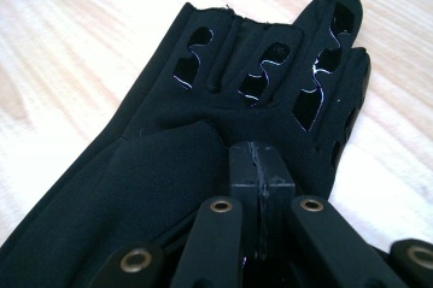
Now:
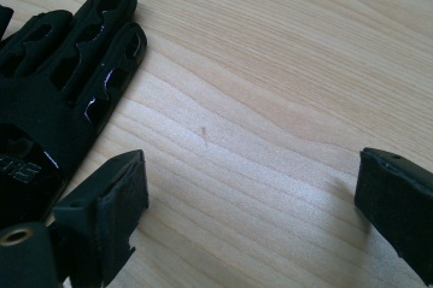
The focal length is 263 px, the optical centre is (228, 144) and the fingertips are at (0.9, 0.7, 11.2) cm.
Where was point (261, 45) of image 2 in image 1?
out of view
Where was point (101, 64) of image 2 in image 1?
[337, 100]
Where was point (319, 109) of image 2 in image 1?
out of view
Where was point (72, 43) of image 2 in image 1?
[310, 71]
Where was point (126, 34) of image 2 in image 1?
[360, 64]
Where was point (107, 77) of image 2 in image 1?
[346, 118]
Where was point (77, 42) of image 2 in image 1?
[316, 71]
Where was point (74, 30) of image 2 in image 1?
[304, 54]
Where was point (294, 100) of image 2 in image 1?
out of view
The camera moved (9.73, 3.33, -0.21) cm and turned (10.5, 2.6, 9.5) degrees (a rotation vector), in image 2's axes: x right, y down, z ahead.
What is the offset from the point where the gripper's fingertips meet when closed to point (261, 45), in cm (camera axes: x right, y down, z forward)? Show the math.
Match in image 1: out of view, so can't triangulate
Depth ≈ 14.4 cm
Right of the camera = (x - centre x) × depth / focal length = (261 - 228) × 14.4 / 263 = 1.8 cm
Down from the camera = (y - centre y) × depth / focal length = (45 - 144) × 14.4 / 263 = -5.4 cm
From the fingertips = (right, down, depth) - fingertips = (1.8, -5.4, 14.4) - (0.9, 0.7, 11.2) = (0.9, -6.1, 3.2) cm
Would closing now pinch that exact spot? no
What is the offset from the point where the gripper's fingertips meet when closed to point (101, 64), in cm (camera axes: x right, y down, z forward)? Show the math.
Match in image 1: (337, 100)
Lens distortion: small
With the camera's turn undone = (337, 100) rotated by (-10.5, -2.6, -9.5) degrees = (317, 133)
Disparity in x = 317 - 101 = 216 px
Pixels from centre = 317 - 228 = 89 px
Depth = (focal length × move right - pixels from centre × move ahead) / disparity = (263 × 9.73 - 89 × (-0.21)) / 216 = (2558.99 - (-18.69)) / 216 = 2577.68 / 216 = 11.9 cm
Right of the camera = (x - centre x) × depth / focal length = (101 - 228) × 11.9 / 263 = -5.7 cm
Down from the camera = (y - centre y) × depth / focal length = (64 - 144) × 11.9 / 263 = -3.6 cm
From the fingertips = (right, down, depth) - fingertips = (-5.7, -3.6, 11.9) - (0.9, 0.7, 11.2) = (-6.6, -4.3, 0.7) cm
Would closing now pinch that exact spot? no
